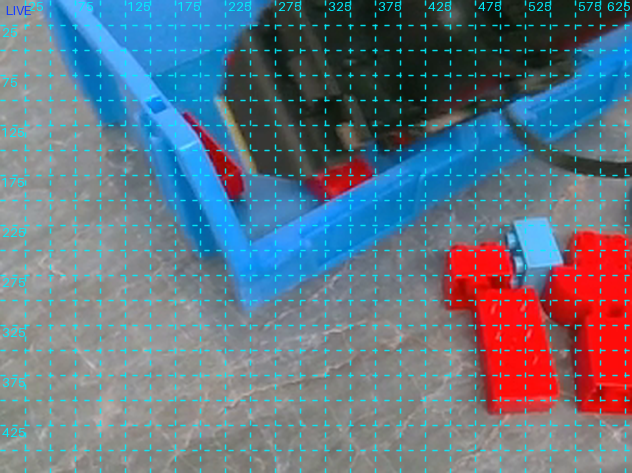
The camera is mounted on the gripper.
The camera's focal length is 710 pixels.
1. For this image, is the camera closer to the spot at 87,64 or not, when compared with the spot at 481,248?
No
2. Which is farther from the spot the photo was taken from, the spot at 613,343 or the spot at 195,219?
The spot at 195,219
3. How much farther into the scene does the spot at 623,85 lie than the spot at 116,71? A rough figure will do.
9 centimetres
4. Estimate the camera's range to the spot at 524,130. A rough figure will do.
37 centimetres
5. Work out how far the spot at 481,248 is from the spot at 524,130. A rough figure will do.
6 centimetres
